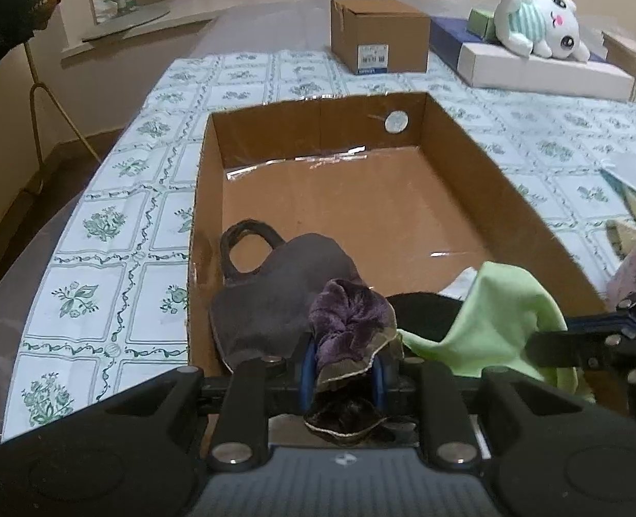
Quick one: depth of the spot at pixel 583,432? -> Depth: 5.3 cm.
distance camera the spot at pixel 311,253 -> That's 23.4 cm.
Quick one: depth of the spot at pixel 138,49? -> Roughly 117.9 cm from the viewpoint.
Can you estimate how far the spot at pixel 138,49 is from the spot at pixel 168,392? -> I get 151.3 cm.
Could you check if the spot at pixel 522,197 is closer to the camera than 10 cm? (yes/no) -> no
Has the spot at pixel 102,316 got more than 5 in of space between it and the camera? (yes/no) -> yes
